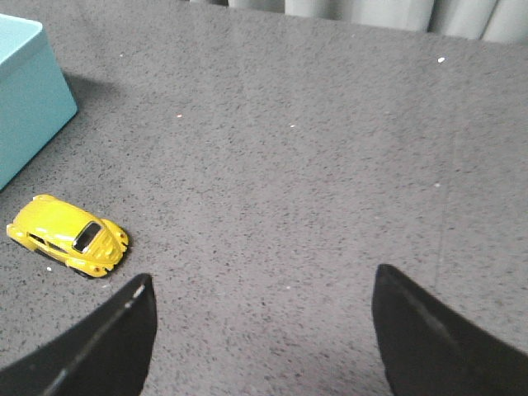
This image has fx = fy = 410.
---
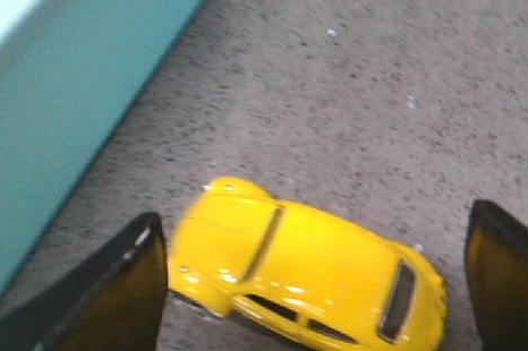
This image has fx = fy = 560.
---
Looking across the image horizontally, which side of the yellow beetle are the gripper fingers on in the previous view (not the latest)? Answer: Right.
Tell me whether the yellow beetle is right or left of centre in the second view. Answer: Right.
